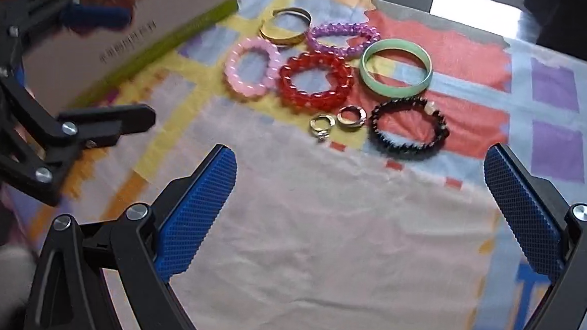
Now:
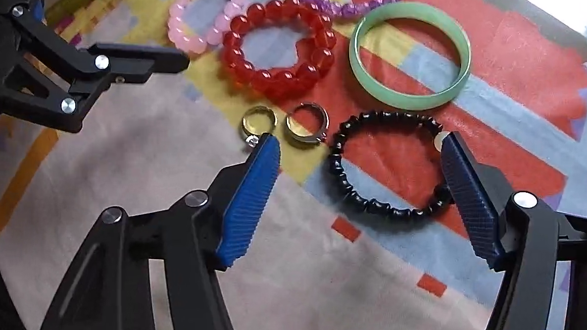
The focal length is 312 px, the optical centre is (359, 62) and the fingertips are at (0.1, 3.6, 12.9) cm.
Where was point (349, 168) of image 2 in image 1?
[384, 133]
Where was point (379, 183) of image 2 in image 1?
[403, 137]
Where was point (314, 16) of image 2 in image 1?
[333, 58]
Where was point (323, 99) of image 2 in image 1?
[355, 102]
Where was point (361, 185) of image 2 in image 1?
[394, 140]
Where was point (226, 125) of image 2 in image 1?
[300, 131]
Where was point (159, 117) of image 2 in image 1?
[247, 140]
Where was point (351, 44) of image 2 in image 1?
[362, 70]
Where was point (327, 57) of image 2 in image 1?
[350, 79]
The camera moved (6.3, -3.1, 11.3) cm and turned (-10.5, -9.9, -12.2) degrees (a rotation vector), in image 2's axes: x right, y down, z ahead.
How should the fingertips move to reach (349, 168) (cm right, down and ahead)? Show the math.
In image 1: (384, 133)
Lens distortion: small
With the camera's turn undone = (384, 133) rotated by (10.5, 9.9, 12.2) degrees = (428, 85)
Shift in y = 85 − 168 = -83 px
Pixels from centre = 85 − 62 = 23 px
Depth = (focal length × move down − pixels from centre × move ahead) / shift = (312 × (-3.1) − 23 × 11.3) / (-83) = (-967.2 − 259.9) / (-83) = -1227.1 / (-83) = 14.8 cm
Right of the camera ≈ -0.5 cm
Down from the camera ≈ 5.2 cm
Offset = (right, down, depth) − fingertips = (-0.5, 5.2, 14.8) − (0.1, 3.6, 12.9) = (-0.6, 1.6, 1.9) cm
Would the fingertips close on that exact spot? no
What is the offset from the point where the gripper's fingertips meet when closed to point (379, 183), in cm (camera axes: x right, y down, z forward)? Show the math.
In image 1: (403, 137)
Lens distortion: small
With the camera's turn undone = (403, 137) rotated by (10.5, 9.9, 12.2) degrees = (446, 94)
Shift in y = 94 − 183 = -89 px
Pixels from centre = 94 − 62 = 32 px
Depth = (focal length × move down − pixels from centre × move ahead) / shift = (312 × (-3.1) − 32 × 11.3) / (-89) = (-967.2 − 361.6) / (-89) = -1328.8 / (-89) = 14.9 cm
Right of the camera ≈ 1.0 cm
Down from the camera ≈ 6.1 cm
Offset = (right, down, depth) − fingertips = (1.0, 6.1, 14.9) − (0.1, 3.6, 12.9) = (0.9, 2.5, 2.0) cm
Would the fingertips close on that exact spot? no
